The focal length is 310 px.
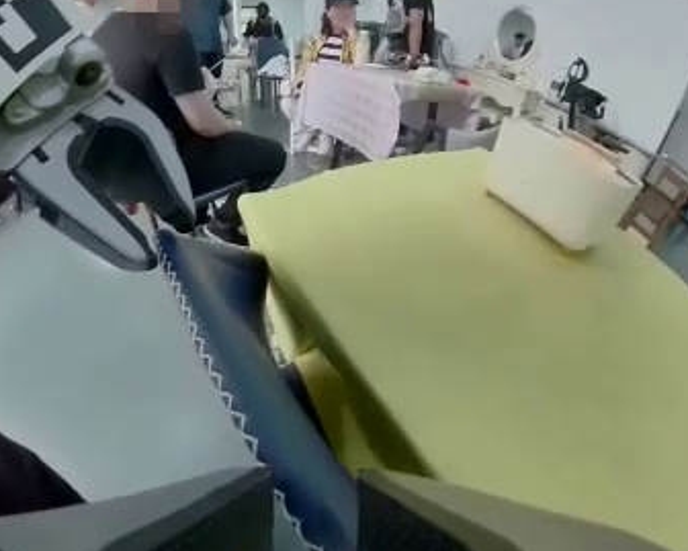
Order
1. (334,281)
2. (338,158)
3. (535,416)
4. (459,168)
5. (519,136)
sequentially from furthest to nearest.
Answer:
(338,158) > (459,168) > (519,136) > (334,281) > (535,416)

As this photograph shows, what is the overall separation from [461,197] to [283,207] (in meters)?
0.287

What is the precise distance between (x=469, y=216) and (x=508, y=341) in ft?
0.751

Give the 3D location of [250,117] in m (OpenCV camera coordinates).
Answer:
(-1.088, -1.930, 3.495)

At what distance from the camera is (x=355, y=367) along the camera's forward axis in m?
0.247

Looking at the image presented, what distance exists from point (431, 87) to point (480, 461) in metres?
1.606

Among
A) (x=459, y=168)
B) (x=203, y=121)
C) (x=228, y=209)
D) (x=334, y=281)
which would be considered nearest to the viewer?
(x=334, y=281)

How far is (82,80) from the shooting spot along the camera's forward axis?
0.140 meters

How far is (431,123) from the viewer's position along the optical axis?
4.315 feet

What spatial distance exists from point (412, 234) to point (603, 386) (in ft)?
0.913

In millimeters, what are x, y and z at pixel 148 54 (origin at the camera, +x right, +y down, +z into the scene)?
(-556, -678, 727)

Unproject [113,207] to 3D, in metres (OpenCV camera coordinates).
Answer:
(-0.135, -0.044, 0.156)

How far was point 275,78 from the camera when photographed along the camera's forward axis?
3.456 meters

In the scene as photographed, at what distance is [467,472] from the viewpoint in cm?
18.8

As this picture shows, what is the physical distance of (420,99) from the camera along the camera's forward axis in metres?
1.383

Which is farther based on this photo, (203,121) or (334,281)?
(203,121)

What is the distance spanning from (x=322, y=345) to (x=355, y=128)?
1.484 meters

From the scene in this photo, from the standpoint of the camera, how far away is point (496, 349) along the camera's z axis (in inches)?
10.79

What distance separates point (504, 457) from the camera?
0.198 meters

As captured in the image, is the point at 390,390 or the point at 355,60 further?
the point at 355,60

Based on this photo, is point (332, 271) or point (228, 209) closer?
point (332, 271)

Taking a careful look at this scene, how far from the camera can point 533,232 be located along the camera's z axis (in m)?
0.449

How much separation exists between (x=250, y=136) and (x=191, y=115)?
0.937 ft
